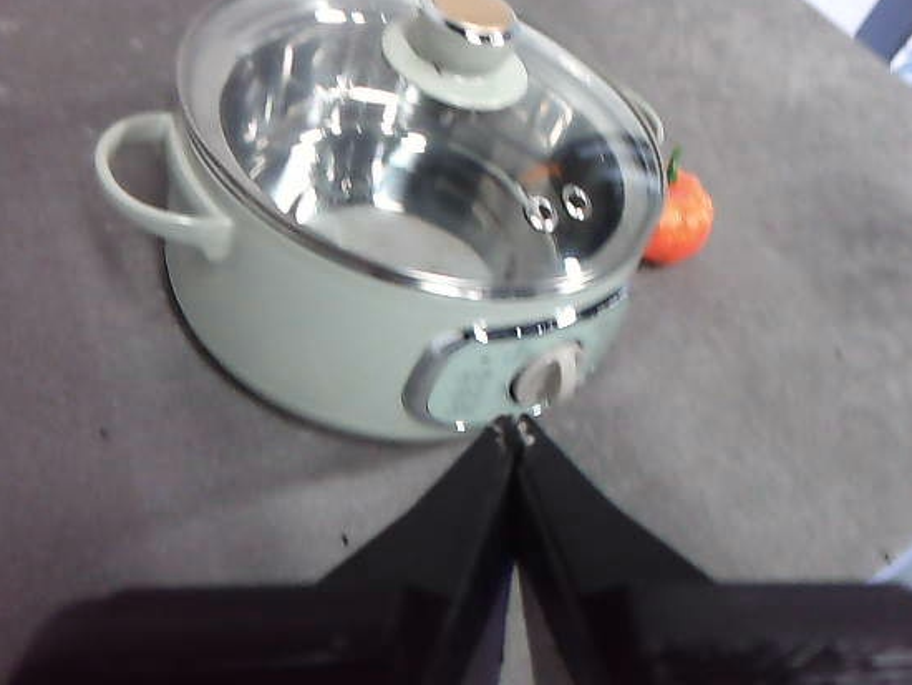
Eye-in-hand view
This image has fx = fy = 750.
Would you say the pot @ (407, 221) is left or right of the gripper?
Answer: Left.
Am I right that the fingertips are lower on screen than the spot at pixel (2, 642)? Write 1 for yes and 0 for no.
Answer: 0.
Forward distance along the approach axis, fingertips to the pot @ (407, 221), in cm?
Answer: About 37 cm.
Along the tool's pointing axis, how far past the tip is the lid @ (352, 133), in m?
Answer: About 0.34 m.
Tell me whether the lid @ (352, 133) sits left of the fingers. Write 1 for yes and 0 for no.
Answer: 1
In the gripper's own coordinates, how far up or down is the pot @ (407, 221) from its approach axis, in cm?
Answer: Down 6 cm.
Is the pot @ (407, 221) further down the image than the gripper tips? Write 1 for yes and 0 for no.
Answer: 0.
